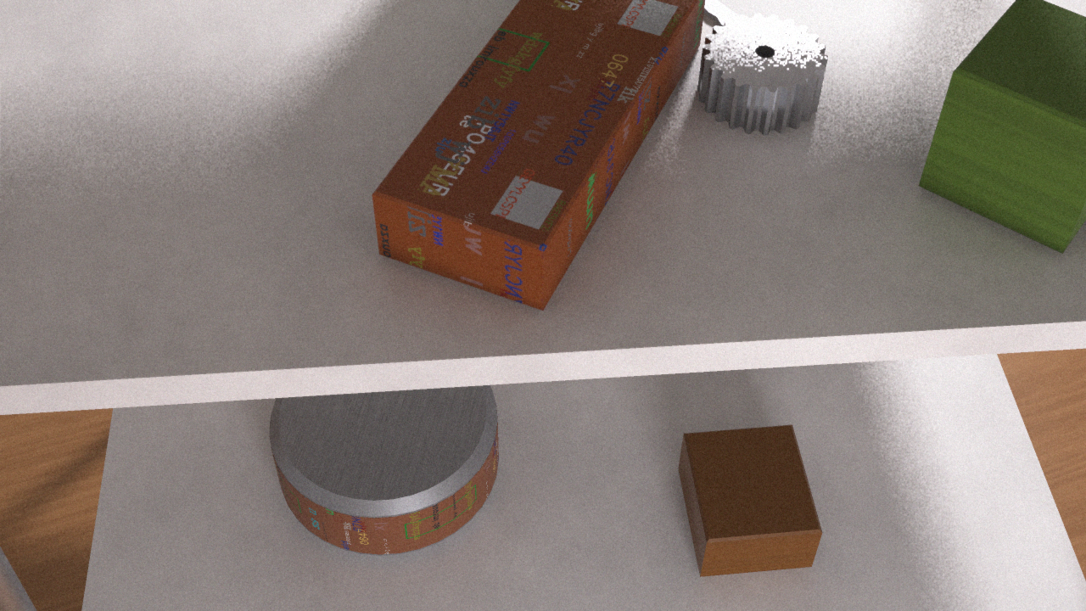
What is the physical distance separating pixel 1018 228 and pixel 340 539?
261mm

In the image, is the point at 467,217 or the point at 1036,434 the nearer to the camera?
the point at 467,217

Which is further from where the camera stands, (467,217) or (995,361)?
(995,361)

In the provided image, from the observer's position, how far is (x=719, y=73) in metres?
0.389

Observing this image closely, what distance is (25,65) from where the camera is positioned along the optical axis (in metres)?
0.412

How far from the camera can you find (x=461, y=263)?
348 millimetres

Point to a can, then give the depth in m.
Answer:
(386, 464), 0.485 m

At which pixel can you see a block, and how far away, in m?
[748,501], 0.487 m

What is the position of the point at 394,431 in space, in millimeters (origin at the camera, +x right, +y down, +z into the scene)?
(-54, 46, 494)

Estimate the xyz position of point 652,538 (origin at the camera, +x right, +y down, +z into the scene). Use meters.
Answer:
(0.041, 0.088, 0.506)

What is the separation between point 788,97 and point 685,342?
87mm

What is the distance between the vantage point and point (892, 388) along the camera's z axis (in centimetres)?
55.4

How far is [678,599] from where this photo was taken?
0.489m

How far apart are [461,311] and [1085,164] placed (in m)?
0.163

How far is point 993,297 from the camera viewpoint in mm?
353

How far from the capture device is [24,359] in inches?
13.27

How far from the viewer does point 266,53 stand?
0.417 meters

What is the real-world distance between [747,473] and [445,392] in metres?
0.117
